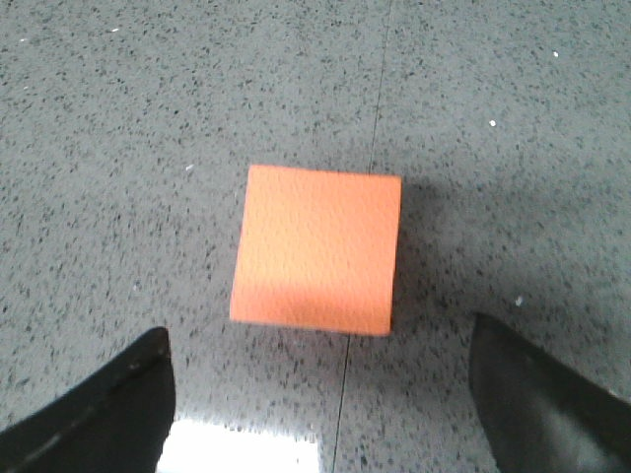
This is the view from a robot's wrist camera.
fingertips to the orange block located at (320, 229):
7.7 centimetres
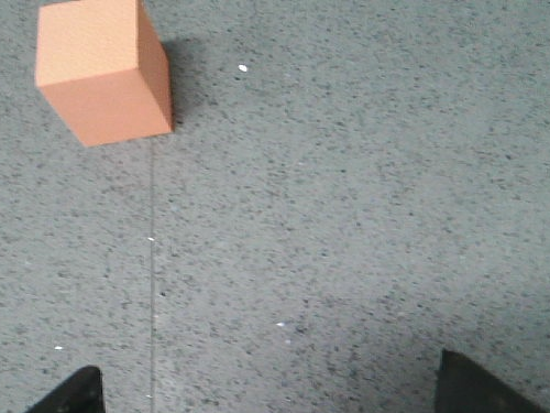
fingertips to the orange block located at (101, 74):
24.7 centimetres
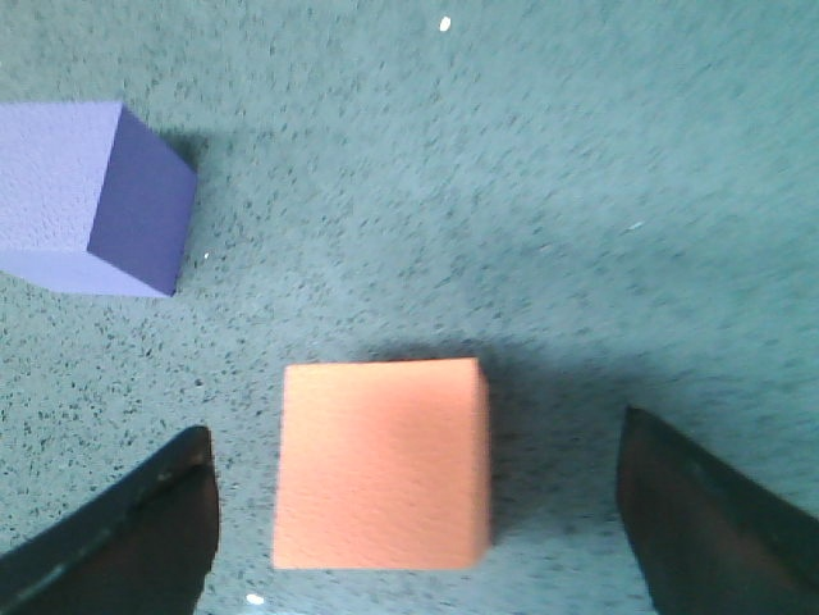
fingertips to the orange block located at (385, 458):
7.1 centimetres
